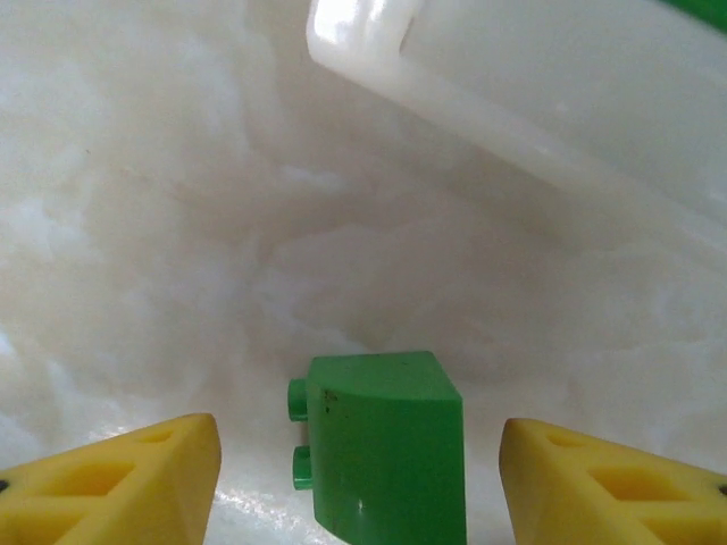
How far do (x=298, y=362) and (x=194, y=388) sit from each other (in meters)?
0.03

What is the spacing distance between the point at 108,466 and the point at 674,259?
0.13 meters

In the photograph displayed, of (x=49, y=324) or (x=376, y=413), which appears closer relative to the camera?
(x=376, y=413)

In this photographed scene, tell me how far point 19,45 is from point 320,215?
0.08m

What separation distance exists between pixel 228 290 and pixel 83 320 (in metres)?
0.04

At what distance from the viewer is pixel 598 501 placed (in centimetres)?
6.0

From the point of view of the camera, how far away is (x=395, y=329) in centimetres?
10.7

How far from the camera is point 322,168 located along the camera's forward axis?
103 mm

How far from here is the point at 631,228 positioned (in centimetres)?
10.5

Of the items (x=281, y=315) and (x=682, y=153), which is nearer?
(x=682, y=153)

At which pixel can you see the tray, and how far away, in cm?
(489,119), 7.1 cm

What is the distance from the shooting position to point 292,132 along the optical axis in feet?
0.34

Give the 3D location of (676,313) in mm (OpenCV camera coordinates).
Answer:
(78, 9, 107)

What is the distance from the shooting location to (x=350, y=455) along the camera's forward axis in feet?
0.27

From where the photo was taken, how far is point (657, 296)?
10.7cm

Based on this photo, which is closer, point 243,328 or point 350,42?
point 350,42

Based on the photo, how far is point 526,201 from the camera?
104mm

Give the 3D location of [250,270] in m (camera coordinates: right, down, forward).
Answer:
(-0.025, -0.001, 0.105)
